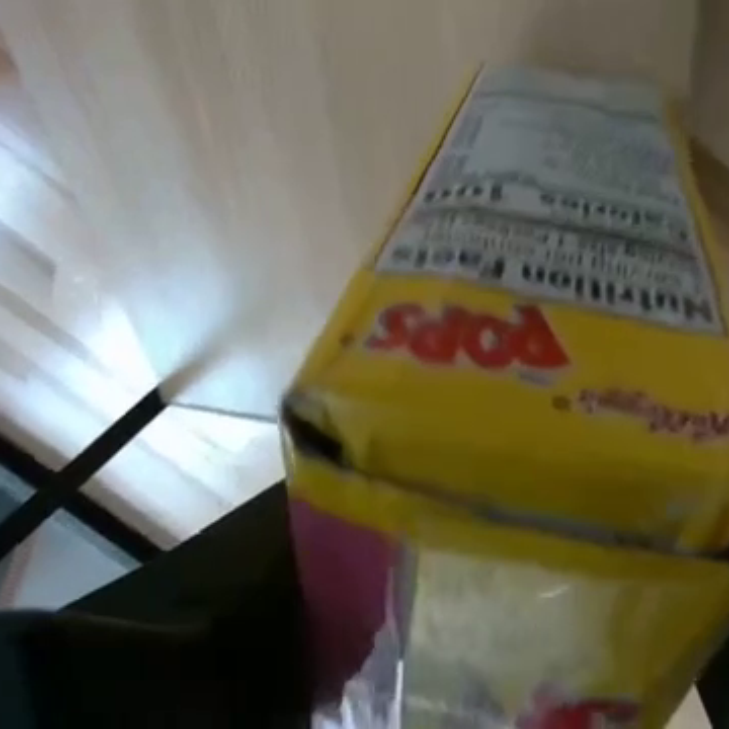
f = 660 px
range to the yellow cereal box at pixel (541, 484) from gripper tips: 0.054m.
